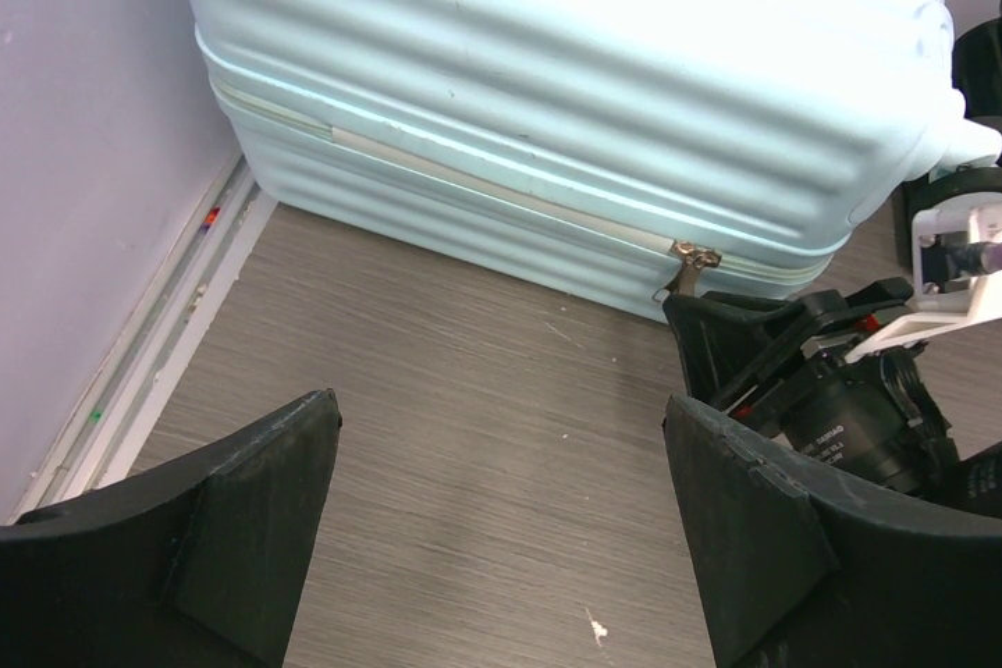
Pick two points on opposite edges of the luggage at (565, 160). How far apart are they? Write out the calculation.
Physical size ≈ 43.3 cm
Endpoints: (247, 160), (994, 160)
Apparent size = 994 - 247 = 747 px
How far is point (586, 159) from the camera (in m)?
0.32
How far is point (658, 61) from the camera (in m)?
0.27
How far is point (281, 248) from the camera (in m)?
0.46
